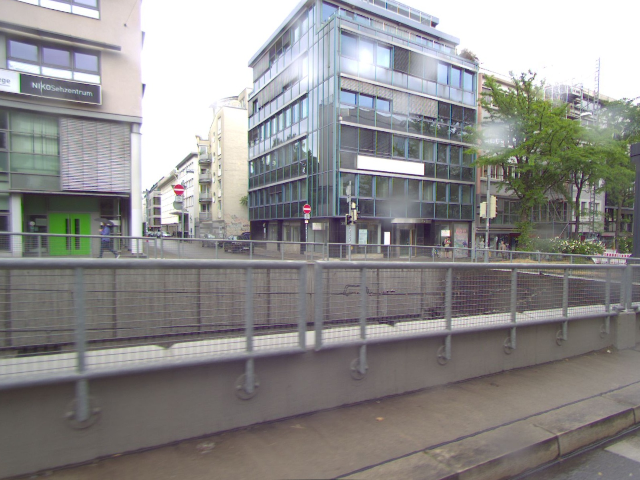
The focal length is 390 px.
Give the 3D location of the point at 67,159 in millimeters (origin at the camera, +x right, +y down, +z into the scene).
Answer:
(-12228, -3746, 19213)

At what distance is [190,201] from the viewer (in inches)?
2865

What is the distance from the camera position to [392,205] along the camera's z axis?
2956cm

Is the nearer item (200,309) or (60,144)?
(200,309)

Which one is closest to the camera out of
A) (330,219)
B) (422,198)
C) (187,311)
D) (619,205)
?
(187,311)

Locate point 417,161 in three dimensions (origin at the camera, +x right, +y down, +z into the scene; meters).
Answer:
(7.60, -5.86, 30.52)

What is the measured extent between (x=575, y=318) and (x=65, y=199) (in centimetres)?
2275

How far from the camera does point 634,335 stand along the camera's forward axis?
19.0 feet

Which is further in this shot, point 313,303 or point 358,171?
point 358,171

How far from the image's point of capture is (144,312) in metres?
9.80

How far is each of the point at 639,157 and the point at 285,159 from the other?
25116mm

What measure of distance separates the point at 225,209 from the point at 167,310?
44.0m

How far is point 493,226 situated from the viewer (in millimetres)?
35910

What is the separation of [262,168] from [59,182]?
2081cm

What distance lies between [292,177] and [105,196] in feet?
47.2

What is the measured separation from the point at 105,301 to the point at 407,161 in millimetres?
24840

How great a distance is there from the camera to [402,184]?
30.1 meters

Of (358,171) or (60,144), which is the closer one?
(60,144)

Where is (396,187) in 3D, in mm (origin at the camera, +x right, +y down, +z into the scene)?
(7129, -4730, 36687)

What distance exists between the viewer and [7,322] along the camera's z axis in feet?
28.0

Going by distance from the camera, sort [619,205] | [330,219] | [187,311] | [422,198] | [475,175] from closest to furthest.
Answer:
1. [187,311]
2. [330,219]
3. [422,198]
4. [475,175]
5. [619,205]

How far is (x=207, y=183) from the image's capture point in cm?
5963

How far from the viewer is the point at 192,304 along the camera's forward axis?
10.4 metres
